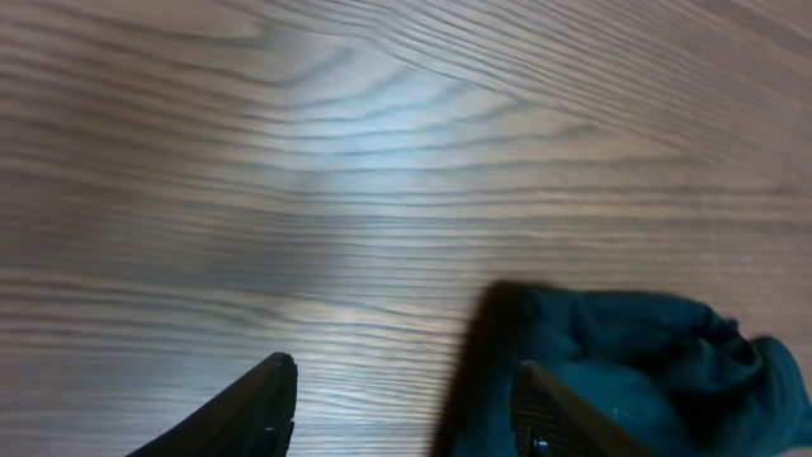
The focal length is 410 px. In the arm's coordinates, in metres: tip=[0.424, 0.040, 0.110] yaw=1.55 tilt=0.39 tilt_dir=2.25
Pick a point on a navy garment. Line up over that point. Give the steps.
Navy garment: at (700, 389)
Spot straight below the gripper: (334, 249)
Error right in the image ≈ 0.198 m
Error up in the image ≈ -0.083 m
Image right, in the arm's axes = (cos(yaw), sin(yaw)) = (cos(1.55), sin(1.55)) = (0.021, 1.000)
Image up, in the arm's axes = (-sin(yaw), cos(yaw)) = (-1.000, 0.021)
Move = error right · image right + error up · image up = 0.198 · (0.021, 1.000) + (-0.083) · (-1.000, 0.021) = (0.087, 0.196) m
Target = tip + move = (0.424, 0.040) + (0.087, 0.196) = (0.511, 0.236) m
Length of the move = √(0.087² + 0.196²) = 0.214 m
Lined up already (within 0.02 m)? 0.214 ≥ 0.02, so no
